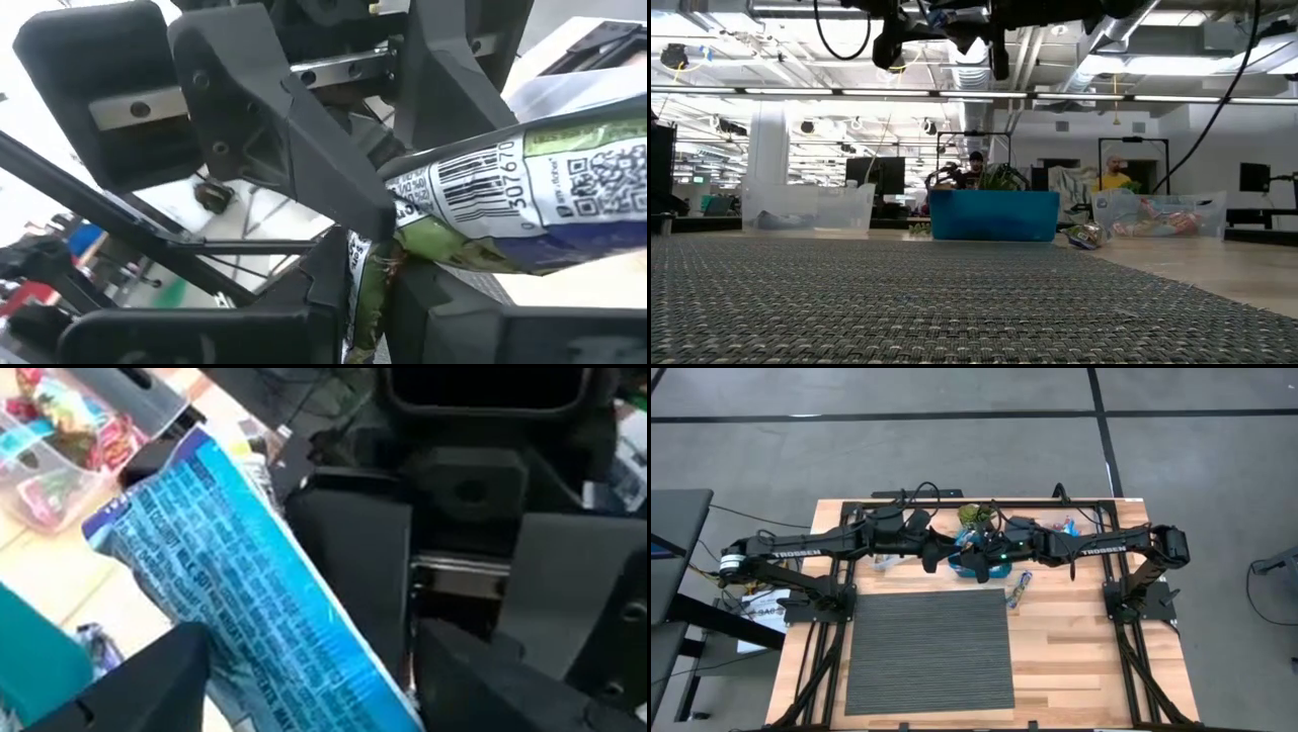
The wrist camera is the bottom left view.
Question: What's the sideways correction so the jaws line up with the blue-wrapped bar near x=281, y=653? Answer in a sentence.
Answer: It comes to 0.6 cm left.

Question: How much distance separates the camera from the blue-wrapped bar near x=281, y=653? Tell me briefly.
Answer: Somewhere near 10.2 cm.

